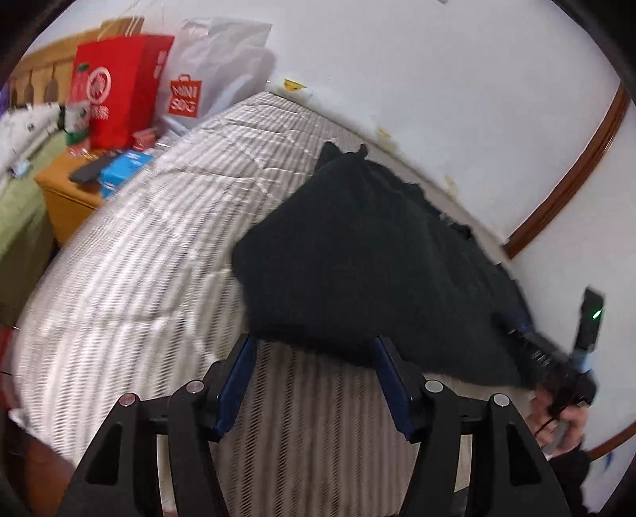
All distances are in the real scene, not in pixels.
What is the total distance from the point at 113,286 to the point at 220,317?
0.214 ft

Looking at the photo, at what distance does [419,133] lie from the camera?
52.8 centimetres

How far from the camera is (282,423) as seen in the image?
10.6 centimetres

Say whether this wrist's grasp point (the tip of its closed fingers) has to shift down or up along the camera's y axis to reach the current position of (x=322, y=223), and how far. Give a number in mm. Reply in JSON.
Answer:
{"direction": "up", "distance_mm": 73}

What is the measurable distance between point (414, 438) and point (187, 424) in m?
0.071

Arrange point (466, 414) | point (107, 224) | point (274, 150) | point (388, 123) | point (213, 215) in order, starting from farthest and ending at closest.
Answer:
point (388, 123)
point (274, 150)
point (213, 215)
point (107, 224)
point (466, 414)

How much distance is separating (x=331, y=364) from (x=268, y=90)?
0.560 metres

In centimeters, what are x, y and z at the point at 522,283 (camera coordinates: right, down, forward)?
(79.0, 2.8, 68.0)

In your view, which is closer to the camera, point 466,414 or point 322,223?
point 466,414

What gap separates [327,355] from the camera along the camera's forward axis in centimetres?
14.4

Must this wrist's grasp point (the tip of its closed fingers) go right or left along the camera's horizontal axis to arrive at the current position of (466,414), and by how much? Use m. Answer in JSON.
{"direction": "right", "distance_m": 0.052}

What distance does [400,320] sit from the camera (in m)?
0.162

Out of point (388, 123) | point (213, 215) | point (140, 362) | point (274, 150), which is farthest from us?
point (388, 123)

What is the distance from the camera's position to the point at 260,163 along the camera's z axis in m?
0.234

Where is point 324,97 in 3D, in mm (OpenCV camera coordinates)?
(22, -412, 452)

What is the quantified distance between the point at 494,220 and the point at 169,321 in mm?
952

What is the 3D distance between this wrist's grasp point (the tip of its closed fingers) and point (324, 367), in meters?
0.021

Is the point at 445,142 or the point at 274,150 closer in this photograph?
the point at 274,150

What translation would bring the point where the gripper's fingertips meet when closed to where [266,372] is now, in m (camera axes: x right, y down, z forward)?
(-0.025, 0.016, -0.012)

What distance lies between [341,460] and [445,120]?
0.723 metres

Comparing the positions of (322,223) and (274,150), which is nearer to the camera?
(322,223)

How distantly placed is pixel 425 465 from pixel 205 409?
0.223 feet

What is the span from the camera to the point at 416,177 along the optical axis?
0.524m

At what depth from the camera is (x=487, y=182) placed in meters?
0.595

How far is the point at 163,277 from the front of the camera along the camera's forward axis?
11.8cm

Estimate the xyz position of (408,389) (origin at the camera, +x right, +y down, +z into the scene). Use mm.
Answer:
(32, 40, 74)

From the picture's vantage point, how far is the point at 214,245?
14.9 cm
